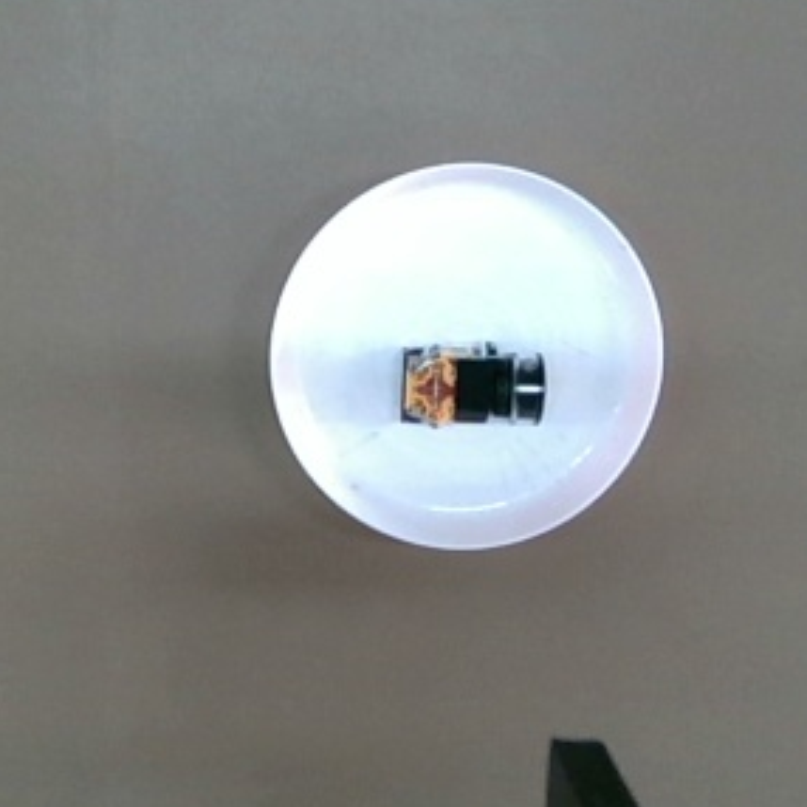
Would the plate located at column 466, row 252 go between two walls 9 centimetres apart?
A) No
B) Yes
A
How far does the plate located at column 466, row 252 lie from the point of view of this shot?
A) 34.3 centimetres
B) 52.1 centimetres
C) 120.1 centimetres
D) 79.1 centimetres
B
